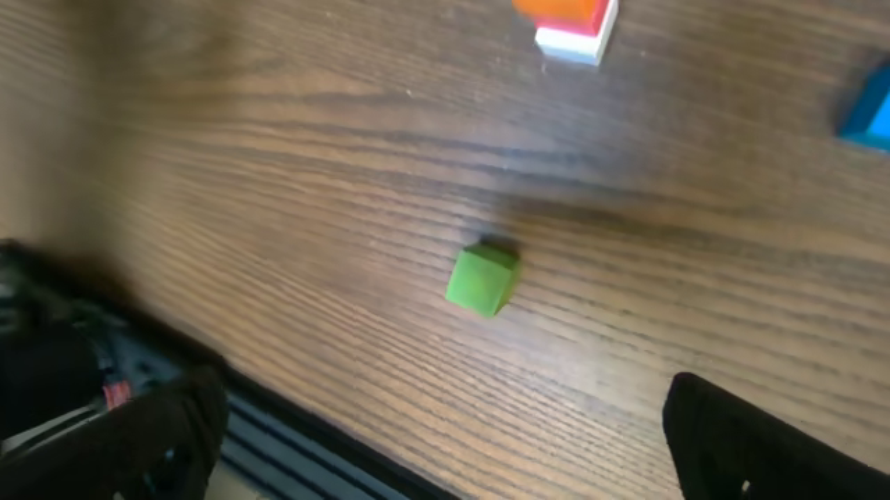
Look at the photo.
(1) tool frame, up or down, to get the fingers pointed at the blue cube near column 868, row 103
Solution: For pointing at the blue cube near column 868, row 103, the required vertical shift in gripper coordinates is up.
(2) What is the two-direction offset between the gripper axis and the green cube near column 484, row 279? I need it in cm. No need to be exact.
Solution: It's 2 centimetres to the right and 4 centimetres down.
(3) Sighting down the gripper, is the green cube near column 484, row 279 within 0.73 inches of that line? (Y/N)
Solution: N
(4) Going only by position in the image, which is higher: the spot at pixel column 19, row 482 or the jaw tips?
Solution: The jaw tips are higher in the image.
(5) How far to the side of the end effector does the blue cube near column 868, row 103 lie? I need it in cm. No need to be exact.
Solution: Something like 15 centimetres to the right.
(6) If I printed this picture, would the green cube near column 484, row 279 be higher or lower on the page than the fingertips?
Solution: The green cube near column 484, row 279 is higher in the picture.
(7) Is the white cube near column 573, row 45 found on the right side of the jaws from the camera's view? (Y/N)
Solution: Y
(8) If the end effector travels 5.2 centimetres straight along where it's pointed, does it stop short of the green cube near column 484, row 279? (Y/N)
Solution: Y
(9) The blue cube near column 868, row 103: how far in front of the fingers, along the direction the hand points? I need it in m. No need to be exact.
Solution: 0.10 metres or so.
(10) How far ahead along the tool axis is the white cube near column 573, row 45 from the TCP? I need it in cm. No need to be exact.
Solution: Close to 13 centimetres.
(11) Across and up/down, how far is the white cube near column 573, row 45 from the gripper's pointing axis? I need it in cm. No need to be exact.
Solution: The in-plane displacement from the gripper axis to the white cube near column 573, row 45 amounts to 5 centimetres to the right and 6 centimetres up.
